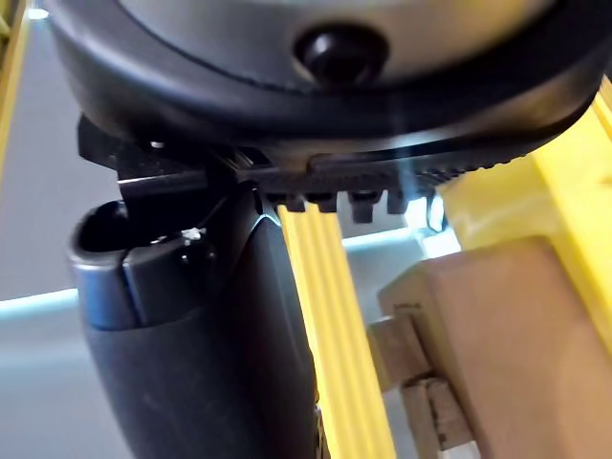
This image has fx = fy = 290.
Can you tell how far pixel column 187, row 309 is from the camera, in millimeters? It's 51 millimeters away.
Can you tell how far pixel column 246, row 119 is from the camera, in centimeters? About 5.5 centimeters.
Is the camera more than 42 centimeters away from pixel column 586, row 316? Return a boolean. true
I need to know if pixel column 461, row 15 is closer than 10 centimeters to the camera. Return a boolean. true
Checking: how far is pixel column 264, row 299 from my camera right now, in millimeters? Pixel column 264, row 299 sits about 68 millimeters away.
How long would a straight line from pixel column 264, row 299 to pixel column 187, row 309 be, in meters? Roughly 0.020 meters in a straight line.
